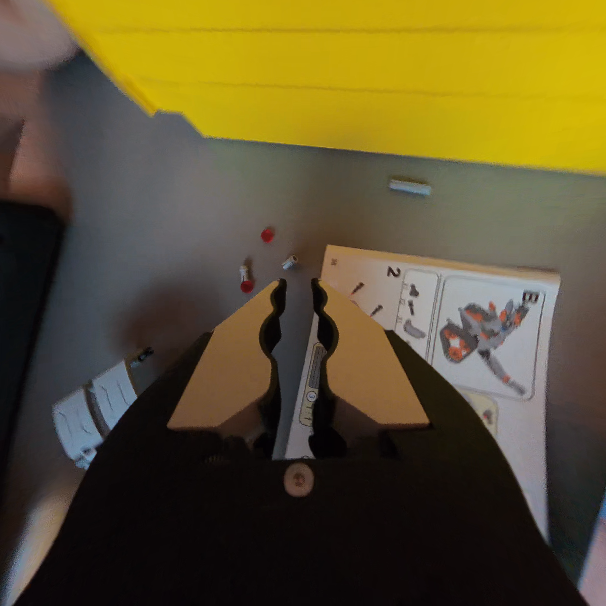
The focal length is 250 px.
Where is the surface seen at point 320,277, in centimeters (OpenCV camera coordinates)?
(1.1, -1.6, 15.9)

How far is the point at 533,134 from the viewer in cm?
11.6

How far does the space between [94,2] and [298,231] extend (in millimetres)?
121

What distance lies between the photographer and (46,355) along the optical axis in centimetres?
19.6

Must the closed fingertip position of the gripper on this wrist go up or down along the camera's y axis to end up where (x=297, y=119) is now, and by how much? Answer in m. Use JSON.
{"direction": "up", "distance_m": 0.088}

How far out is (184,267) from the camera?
0.18 m

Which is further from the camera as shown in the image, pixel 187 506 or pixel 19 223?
pixel 19 223

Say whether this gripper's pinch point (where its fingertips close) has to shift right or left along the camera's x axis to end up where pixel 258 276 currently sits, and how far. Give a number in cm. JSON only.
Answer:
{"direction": "left", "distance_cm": 2.8}

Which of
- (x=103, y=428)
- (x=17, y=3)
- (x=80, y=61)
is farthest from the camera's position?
(x=80, y=61)

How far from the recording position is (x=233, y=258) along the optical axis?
0.564 ft

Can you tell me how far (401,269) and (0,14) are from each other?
0.981 ft

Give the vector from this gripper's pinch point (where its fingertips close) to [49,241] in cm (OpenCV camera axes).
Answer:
(-18.8, -3.3, 3.7)

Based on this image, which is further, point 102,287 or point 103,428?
point 102,287

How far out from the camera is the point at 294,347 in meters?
0.16

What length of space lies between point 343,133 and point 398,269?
0.08m

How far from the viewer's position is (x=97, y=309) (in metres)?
0.19

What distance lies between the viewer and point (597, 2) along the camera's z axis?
0.217ft

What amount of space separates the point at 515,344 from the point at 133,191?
10.57 inches

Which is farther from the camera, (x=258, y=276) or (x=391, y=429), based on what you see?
(x=258, y=276)

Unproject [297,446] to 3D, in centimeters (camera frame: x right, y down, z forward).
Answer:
(-0.3, 8.0, 14.1)

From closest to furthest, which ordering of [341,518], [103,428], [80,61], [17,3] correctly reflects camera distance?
[341,518], [103,428], [17,3], [80,61]

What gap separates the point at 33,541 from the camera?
0.607 feet

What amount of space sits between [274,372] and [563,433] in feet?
0.51

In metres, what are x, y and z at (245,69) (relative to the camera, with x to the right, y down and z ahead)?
(-0.026, -0.104, 0.113)

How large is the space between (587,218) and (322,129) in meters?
0.15

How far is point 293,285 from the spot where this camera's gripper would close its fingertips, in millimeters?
11

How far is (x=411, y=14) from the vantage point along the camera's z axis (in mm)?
78
